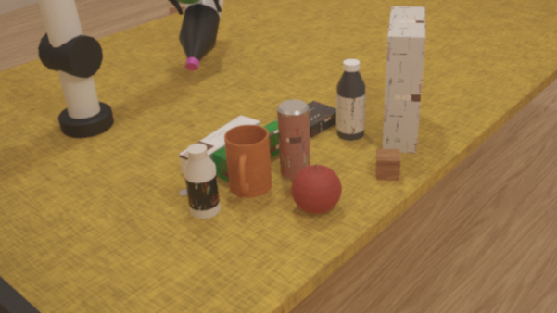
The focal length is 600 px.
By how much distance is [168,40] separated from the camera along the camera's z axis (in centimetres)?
169.8

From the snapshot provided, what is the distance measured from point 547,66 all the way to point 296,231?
851 mm

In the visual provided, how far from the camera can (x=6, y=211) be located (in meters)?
1.01

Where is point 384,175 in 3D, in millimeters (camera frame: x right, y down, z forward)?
(181, 33, 1033)

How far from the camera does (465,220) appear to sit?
76.50 inches

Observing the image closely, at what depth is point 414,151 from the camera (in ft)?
3.63

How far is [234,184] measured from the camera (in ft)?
3.31

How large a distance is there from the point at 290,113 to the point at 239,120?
0.689ft

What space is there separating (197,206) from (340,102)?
1.144 feet

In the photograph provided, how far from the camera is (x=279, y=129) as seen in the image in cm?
101.2

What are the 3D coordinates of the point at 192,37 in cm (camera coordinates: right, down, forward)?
(-20.0, -27.7, 140.9)

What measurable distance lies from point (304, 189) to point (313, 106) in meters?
0.35

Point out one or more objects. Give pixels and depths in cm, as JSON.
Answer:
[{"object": "bottle", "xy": [203, 16], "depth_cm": 143.0}, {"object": "mug", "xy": [248, 160], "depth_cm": 97.5}]

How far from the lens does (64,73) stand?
1.17 m

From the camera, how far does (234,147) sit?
969 millimetres
